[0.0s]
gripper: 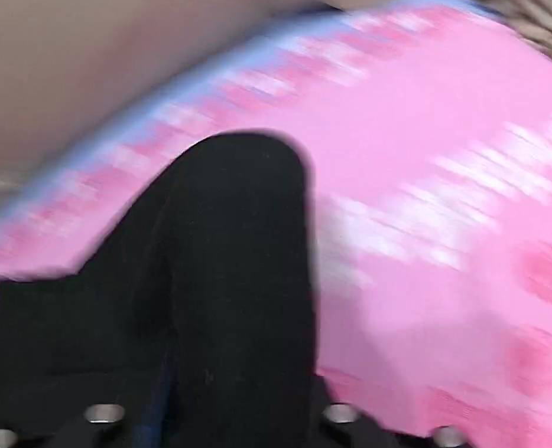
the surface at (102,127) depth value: 56.0 centimetres.
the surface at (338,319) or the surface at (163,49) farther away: The surface at (163,49).
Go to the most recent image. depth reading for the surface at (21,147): 51.8 centimetres.
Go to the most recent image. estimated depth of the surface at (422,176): 26.8 centimetres.
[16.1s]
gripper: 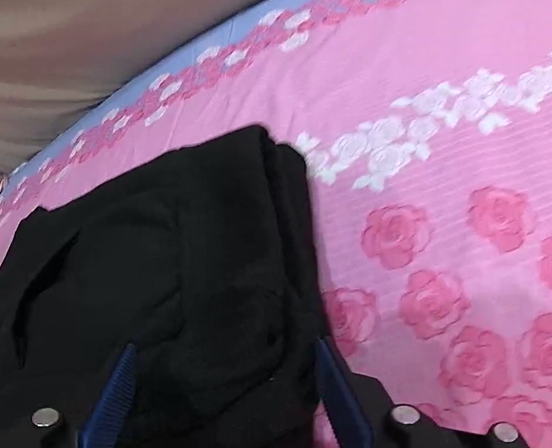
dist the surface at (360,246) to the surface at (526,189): 10.5 centimetres.
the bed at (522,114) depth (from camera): 19.8 centimetres.
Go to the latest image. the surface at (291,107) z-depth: 31.1 centimetres.
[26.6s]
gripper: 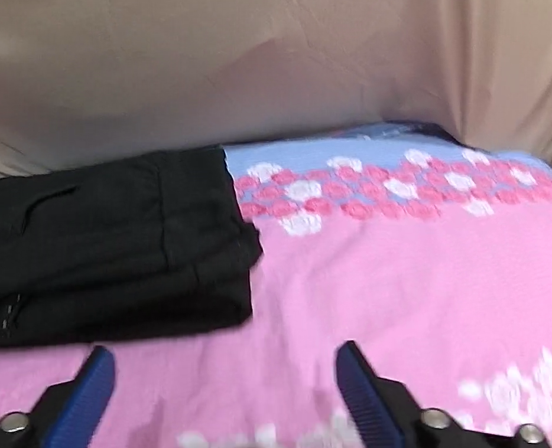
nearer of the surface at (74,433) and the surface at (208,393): The surface at (74,433).
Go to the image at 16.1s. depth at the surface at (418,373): 13.9 centimetres.
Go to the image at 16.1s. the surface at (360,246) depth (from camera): 19.4 centimetres.
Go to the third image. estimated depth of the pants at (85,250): 17.9 centimetres.
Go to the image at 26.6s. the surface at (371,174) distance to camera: 39.8 centimetres.
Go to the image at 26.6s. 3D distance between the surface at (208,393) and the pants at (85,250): 10.2 centimetres.
